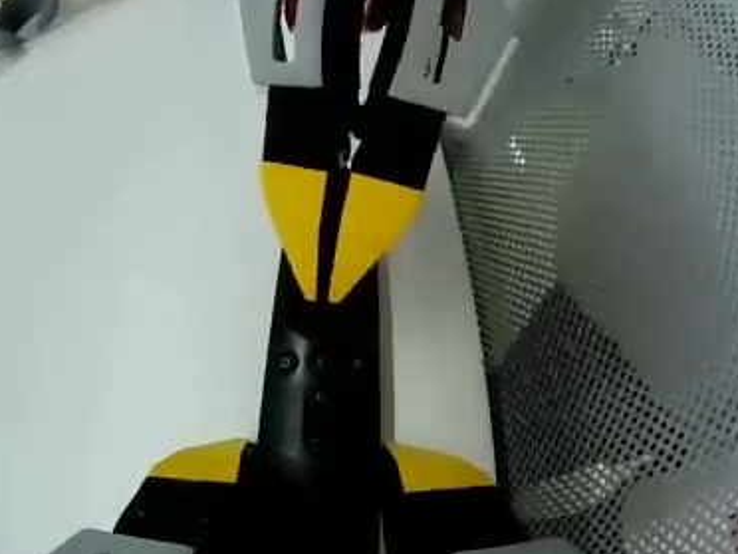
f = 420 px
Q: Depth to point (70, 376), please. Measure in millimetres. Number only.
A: 132
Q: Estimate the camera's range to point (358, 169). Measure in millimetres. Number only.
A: 115
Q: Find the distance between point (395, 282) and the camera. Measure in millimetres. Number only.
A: 171
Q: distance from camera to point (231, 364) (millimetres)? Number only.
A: 145
